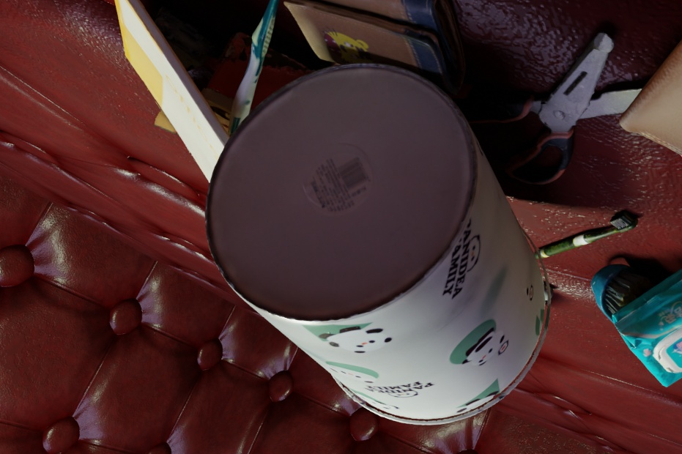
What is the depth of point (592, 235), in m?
0.650
